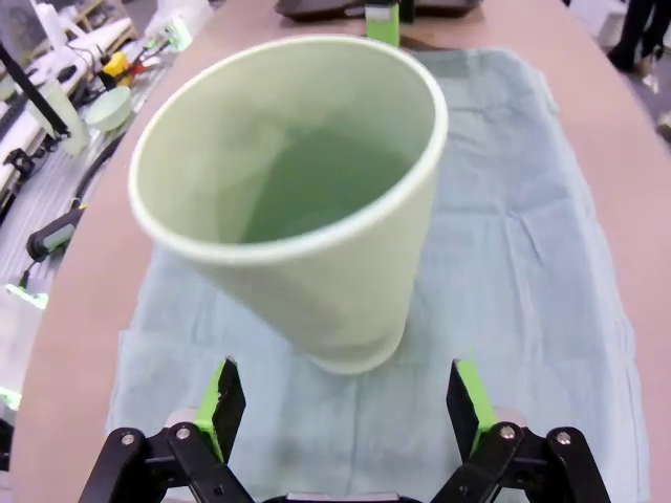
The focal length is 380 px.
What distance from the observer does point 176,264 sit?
0.257 meters

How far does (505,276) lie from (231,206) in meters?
0.170

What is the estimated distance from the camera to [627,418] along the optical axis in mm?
173

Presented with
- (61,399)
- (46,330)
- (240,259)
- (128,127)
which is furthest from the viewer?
(128,127)

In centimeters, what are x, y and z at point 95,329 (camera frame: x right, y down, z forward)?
(-20.1, 5.7, 26.6)

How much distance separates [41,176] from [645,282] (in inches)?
40.05

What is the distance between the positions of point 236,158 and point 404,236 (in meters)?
0.078

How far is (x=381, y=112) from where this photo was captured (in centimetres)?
12.2

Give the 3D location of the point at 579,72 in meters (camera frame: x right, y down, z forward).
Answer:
(0.272, -0.213, 0.334)

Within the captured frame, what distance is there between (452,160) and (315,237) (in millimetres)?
237

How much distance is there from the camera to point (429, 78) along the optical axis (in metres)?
0.092

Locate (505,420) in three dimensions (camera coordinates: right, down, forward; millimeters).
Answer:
(48, 47, 96)

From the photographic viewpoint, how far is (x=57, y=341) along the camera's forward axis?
0.266m

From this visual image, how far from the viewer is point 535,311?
0.205m

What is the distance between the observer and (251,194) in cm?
14.8

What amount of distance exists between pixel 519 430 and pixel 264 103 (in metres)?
0.135

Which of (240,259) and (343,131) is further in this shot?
(343,131)

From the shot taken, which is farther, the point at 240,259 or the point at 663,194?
the point at 663,194

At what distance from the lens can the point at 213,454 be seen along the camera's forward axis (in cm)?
8.2

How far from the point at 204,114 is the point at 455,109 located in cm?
25.5

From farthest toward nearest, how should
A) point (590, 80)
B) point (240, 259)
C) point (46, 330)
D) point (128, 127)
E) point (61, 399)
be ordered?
point (128, 127) > point (590, 80) > point (46, 330) > point (61, 399) > point (240, 259)

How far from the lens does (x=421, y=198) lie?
0.083m

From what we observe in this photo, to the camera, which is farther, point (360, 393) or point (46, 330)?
point (46, 330)
